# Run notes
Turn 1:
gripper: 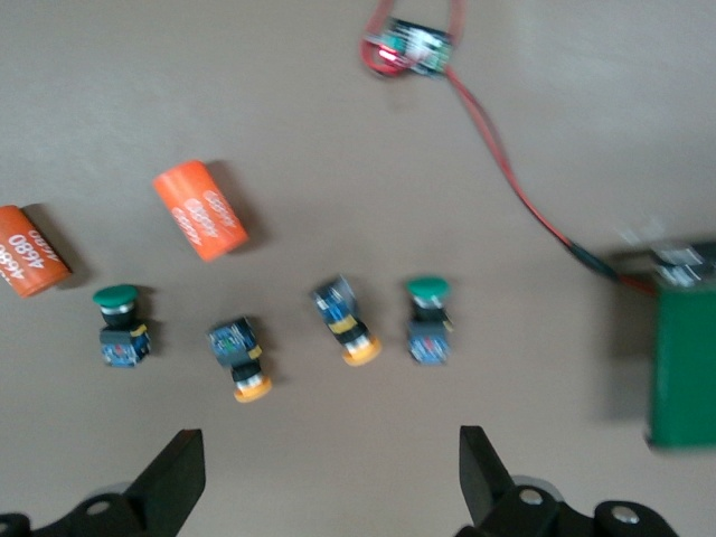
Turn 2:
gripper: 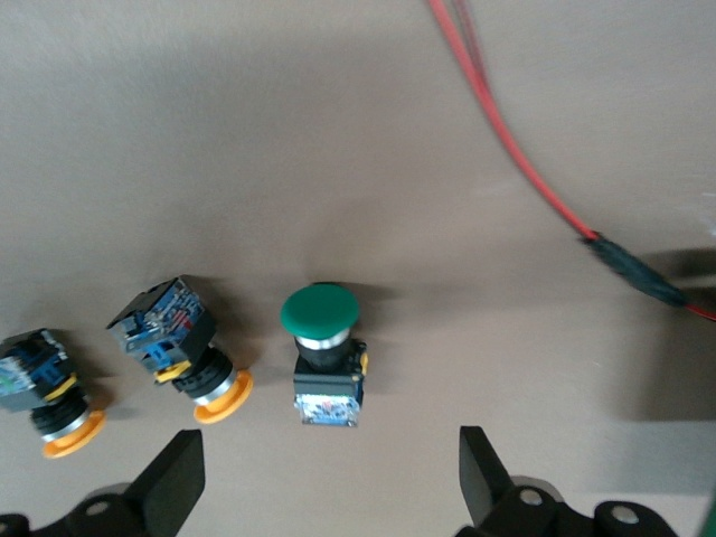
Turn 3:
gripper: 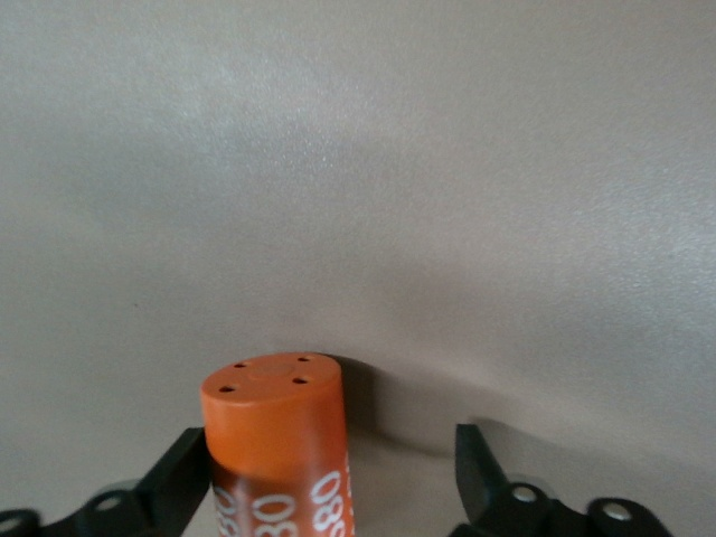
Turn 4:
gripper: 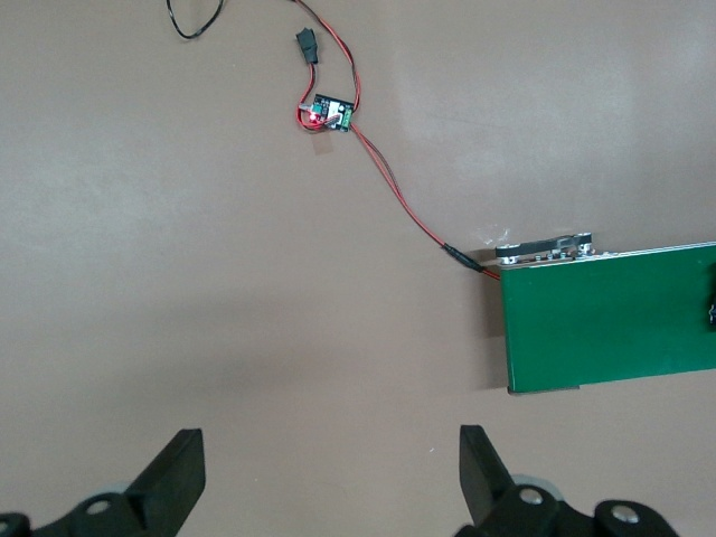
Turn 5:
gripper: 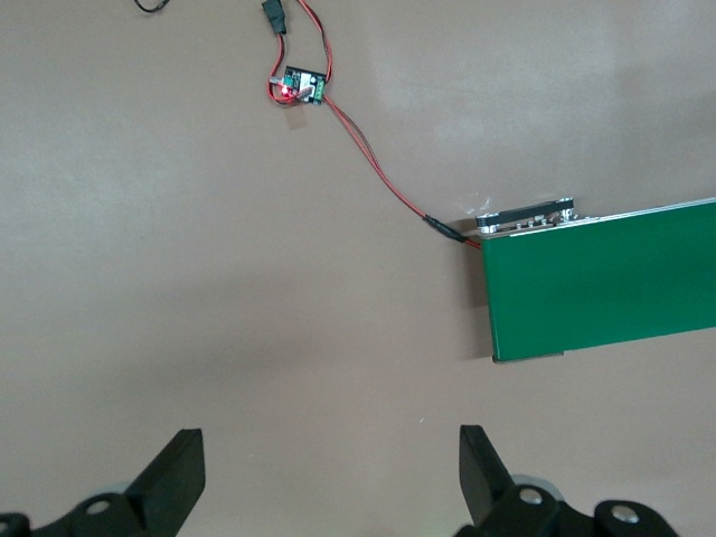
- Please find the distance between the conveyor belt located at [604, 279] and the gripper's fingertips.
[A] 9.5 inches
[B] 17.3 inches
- [B] 17.3 inches
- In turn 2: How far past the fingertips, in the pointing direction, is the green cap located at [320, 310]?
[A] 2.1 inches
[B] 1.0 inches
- [A] 2.1 inches
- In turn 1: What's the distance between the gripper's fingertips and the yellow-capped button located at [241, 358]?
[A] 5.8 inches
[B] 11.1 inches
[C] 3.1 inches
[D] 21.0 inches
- [B] 11.1 inches
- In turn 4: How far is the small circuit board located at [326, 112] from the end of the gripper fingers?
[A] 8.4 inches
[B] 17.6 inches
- [B] 17.6 inches
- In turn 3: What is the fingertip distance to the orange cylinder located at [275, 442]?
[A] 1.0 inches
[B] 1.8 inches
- [B] 1.8 inches
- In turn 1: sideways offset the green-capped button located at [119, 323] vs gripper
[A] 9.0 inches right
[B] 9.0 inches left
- [B] 9.0 inches left
